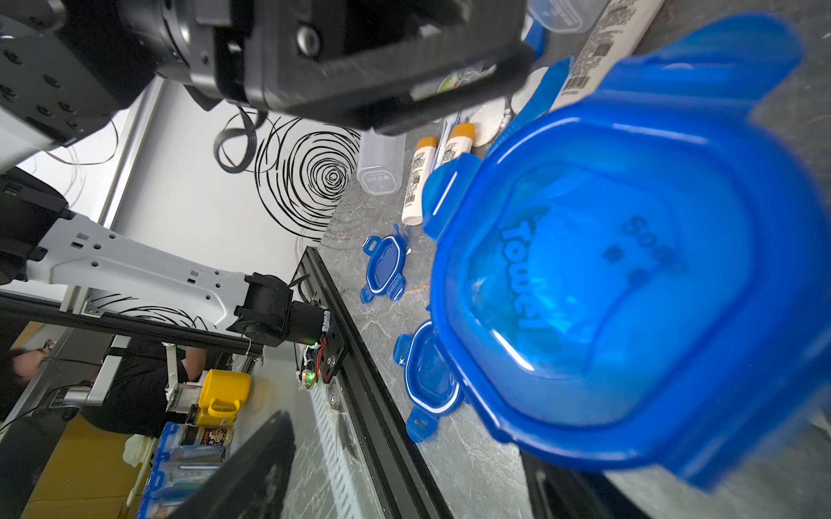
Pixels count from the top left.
the lid at (431, 382) offset left or right (cm):
2.2 right
